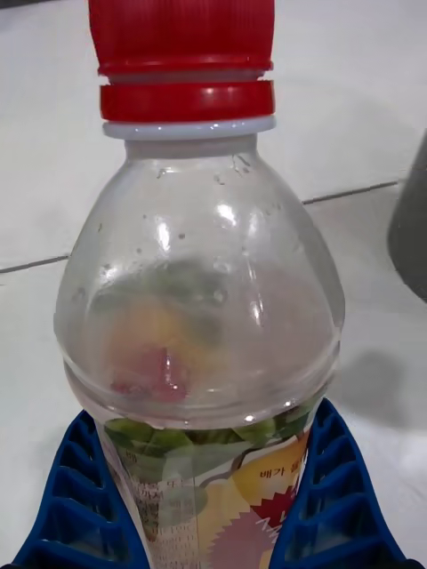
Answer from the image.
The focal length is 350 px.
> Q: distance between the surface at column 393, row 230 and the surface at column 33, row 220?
approx 33.7 centimeters
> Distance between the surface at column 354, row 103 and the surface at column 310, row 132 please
About 7.9 centimeters, straight-line.
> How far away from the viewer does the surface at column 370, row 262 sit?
I'd estimate 30.4 centimeters.
